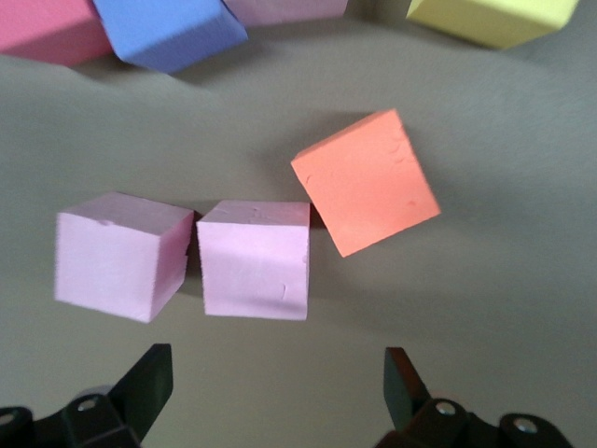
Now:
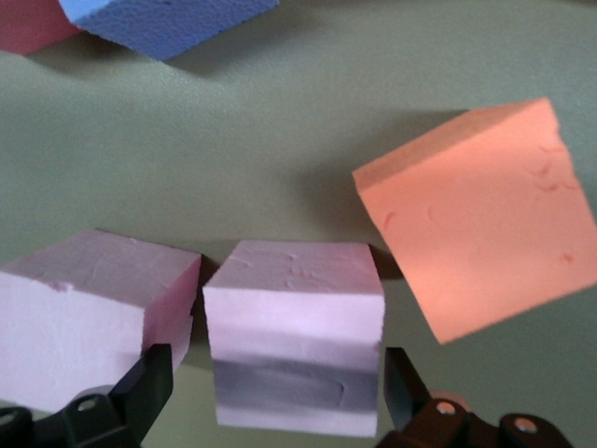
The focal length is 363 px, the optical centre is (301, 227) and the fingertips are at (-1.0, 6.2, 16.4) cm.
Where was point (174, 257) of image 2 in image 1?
[175, 210]
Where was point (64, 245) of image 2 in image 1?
[98, 201]
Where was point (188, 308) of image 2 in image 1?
[185, 247]
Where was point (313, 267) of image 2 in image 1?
[268, 213]
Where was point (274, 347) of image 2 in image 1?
[241, 260]
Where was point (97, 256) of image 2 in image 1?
[123, 207]
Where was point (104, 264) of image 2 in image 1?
[129, 212]
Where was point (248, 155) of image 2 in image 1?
[227, 140]
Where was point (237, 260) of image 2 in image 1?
[219, 210]
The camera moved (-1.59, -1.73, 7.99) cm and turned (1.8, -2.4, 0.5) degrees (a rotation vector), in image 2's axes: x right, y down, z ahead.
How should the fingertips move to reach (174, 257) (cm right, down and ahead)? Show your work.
Same point in image 1: (175, 210)
Lens distortion: small
Without the rotation = (175, 210) rotated by (-1.8, 2.4, -0.5) degrees = (192, 223)
Shift in y = 223 - 257 = -34 px
Pixels from centre = 223 - 227 = -4 px
Depth = (focal length * move down - pixels from centre * move ahead) / shift = (363 * (-1.73) - (-4) * 7.99) / (-34) = (-627.99 - (-31.96)) / (-34) = -596.03 / (-34) = 17.5 cm
Right of the camera = (x - centre x) * depth / focal length = (174 - 301) * 17.5 / 363 = -6.1 cm
Down from the camera = (y - centre y) * depth / focal length = (257 - 227) * 17.5 / 363 = 1.4 cm
Offset = (right, down, depth) - fingertips = (-6.1, 1.4, 17.5) - (-1.0, 6.2, 16.4) = (-5.1, -4.8, 1.1) cm
Between the fingers? no
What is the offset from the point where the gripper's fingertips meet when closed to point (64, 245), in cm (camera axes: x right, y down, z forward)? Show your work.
Same point in image 1: (98, 201)
Lens distortion: small
Without the rotation = (98, 201) rotated by (-1.8, 2.4, -0.5) degrees = (118, 215)
Shift in x = 118 - 64 = 54 px
Pixels from centre = 118 - 301 = -183 px
Depth = (focal length * move right - pixels from centre * move ahead) / shift = (363 * (-1.59) - (-183) * 7.99) / 54 = (-577.17 - (-1462.17)) / 54 = 885 / 54 = 16.4 cm
Right of the camera = (x - centre x) * depth / focal length = (64 - 301) * 16.4 / 363 = -10.7 cm
Down from the camera = (y - centre y) * depth / focal length = (245 - 227) * 16.4 / 363 = 0.8 cm
Offset = (right, down, depth) - fingertips = (-10.7, 0.8, 16.4) - (-1.0, 6.2, 16.4) = (-9.7, -5.4, 0.0) cm
Between the fingers? no
